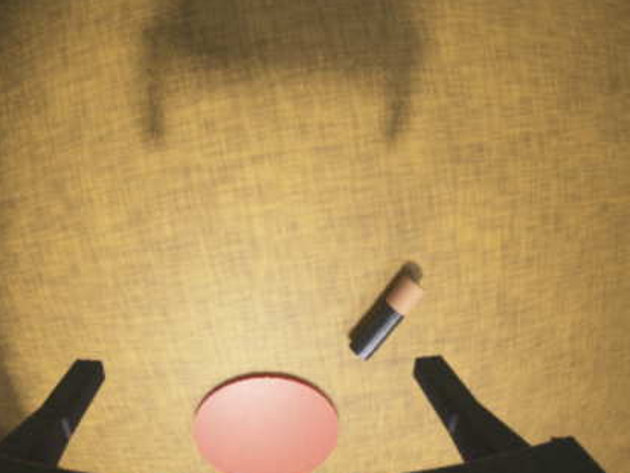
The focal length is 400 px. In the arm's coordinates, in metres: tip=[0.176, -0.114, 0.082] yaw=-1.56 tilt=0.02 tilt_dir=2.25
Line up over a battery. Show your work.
Battery: at (386, 318)
Where the gripper would land: (260, 271)
Offset right in the image ≈ 0.066 m
Offset up in the image ≈ -0.022 m
Image right, in the arm's axes = (cos(yaw), sin(yaw)) = (cos(-1.56), sin(-1.56)) = (0.011, -1.000)
Image up, in the arm's axes = (-sin(yaw), cos(yaw)) = (1.000, 0.011)
Move = offset right × image right + offset up × image up = 0.066 × (0.011, -1.000) + (-0.022) × (1.000, 0.011) = (-0.021, -0.066) m
Goal = tip + move = (0.176, -0.114) + (-0.021, -0.066) = (0.155, -0.180) m
Distance to move = √((-0.021)² + (-0.066)²) = 0.069 m
Lined up before the move (within 0.02 m)? 0.069 ≥ 0.02, so no
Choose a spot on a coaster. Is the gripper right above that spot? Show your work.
Coaster: at (266, 429)
Where the gripper would land: (260, 271)
Offset right in the image ≈ 0.003 m
Offset up in the image ≈ -0.103 m
Image right, in the arm's axes = (cos(yaw), sin(yaw)) = (cos(-1.56), sin(-1.56)) = (0.011, -1.000)
Image up, in the arm's axes = (-sin(yaw), cos(yaw)) = (1.000, 0.011)
Move = offset right × image right + offset up × image up = 0.003 × (0.011, -1.000) + (-0.103) × (1.000, 0.011) = (-0.103, -0.004) m
Goal = tip + move = (0.176, -0.114) + (-0.103, -0.004) = (0.073, -0.118) m
Distance to move = √((-0.103)² + (-0.004)²) = 0.103 m
Lined up (within 0.02 m)? 0.103 ≥ 0.02, so no
